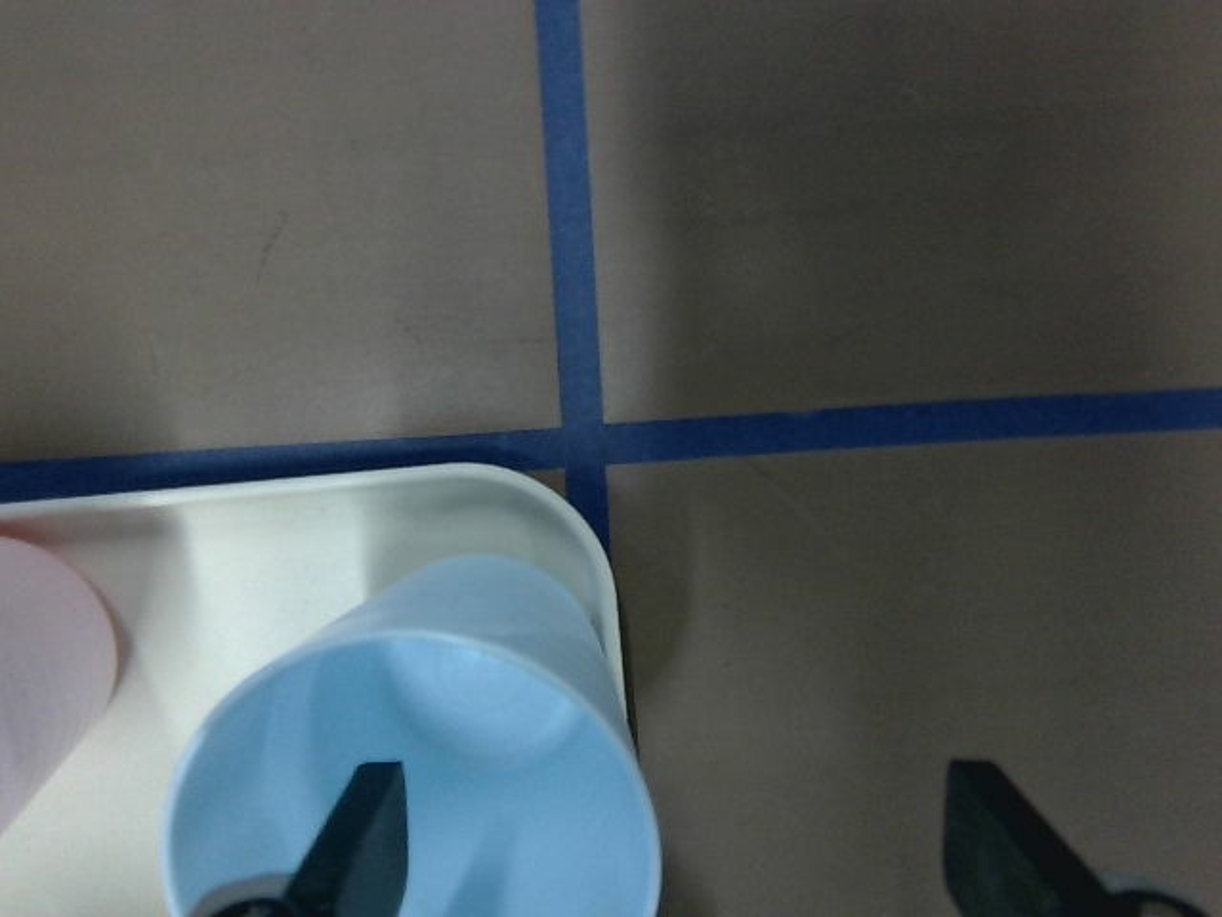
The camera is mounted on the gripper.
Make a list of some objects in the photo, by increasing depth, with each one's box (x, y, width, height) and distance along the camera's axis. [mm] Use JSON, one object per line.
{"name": "pink cup", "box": [0, 537, 116, 294], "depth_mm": 189}
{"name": "white tray", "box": [0, 464, 624, 453], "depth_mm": 214}
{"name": "light blue cup", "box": [162, 556, 499, 361], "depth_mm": 215}

